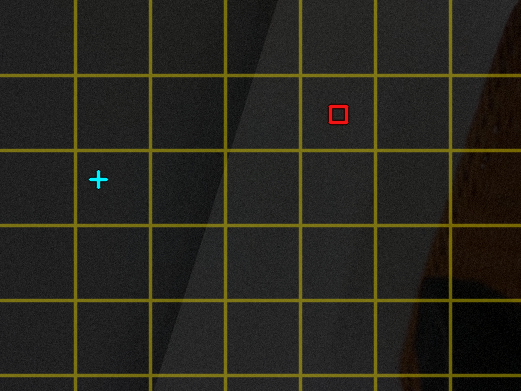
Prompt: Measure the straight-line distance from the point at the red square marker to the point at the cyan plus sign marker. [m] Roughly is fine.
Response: 0.29 m

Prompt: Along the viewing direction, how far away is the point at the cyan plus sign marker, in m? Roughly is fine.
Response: 0.57 m

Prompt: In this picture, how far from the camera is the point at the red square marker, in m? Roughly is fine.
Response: 0.59 m

